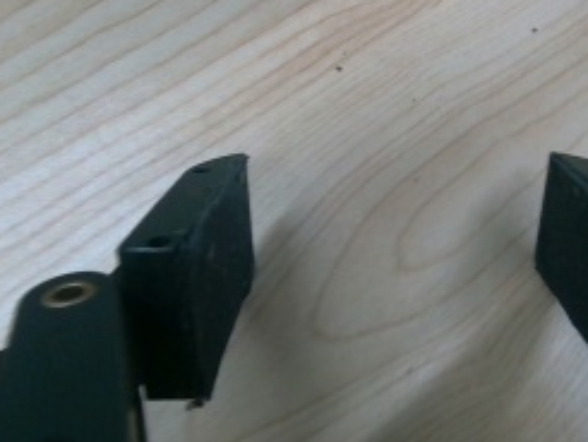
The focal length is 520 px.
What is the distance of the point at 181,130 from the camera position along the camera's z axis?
0.124m

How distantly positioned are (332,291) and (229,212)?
31mm

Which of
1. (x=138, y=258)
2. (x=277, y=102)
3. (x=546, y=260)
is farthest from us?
(x=277, y=102)

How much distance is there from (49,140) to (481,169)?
0.099m

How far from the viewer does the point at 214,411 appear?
102 mm

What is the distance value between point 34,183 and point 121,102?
2.6 cm

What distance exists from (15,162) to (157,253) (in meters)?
0.074

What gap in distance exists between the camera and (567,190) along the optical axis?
3.31 inches

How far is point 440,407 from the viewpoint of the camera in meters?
0.097

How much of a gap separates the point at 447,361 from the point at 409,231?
2.8cm

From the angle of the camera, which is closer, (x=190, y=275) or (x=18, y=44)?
(x=190, y=275)

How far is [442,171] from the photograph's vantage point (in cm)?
11.3

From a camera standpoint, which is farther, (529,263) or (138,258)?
(529,263)

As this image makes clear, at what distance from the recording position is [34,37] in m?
0.138

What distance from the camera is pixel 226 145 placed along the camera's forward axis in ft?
0.399

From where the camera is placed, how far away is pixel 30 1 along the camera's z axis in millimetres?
142

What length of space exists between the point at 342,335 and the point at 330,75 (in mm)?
61

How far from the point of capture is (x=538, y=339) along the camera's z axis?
98mm

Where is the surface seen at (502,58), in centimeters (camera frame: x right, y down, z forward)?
(5.1, -4.0, 12.1)

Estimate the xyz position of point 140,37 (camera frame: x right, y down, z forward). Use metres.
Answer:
(-0.038, -0.046, 0.134)

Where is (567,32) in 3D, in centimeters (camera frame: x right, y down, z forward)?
(6.9, -4.7, 12.2)

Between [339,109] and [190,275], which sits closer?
[190,275]

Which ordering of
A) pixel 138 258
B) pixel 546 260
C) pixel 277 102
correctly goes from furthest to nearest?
1. pixel 277 102
2. pixel 546 260
3. pixel 138 258
